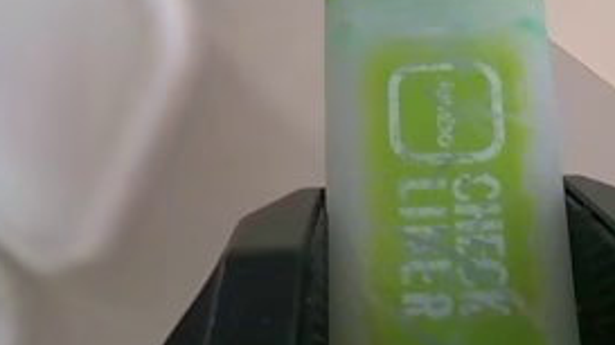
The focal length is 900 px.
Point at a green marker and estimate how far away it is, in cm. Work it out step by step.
Pixel: (438, 251)
Opposite edges: (330, 217), (564, 216)
Size in the image = √((564 − 330)² + (217 − 216)²) = 234 px
True size ≈ 2.2 cm
Depth = focal length × true size ÷ size in the image = 900 × 2.2 ÷ 234 = 8.5 cm
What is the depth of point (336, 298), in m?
0.083
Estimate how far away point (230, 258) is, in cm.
7.6
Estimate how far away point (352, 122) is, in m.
0.089
